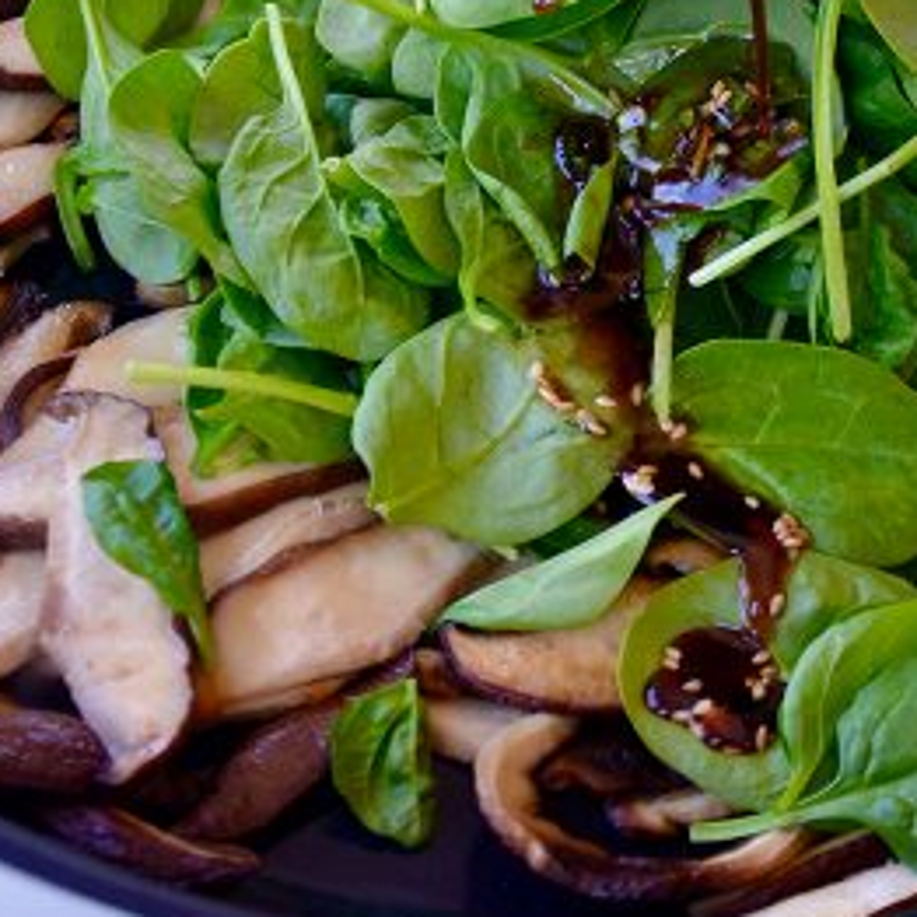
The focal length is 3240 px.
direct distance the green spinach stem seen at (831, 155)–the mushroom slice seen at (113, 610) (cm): 12.7
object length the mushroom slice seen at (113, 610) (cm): 5.5
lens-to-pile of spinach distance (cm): 51.4
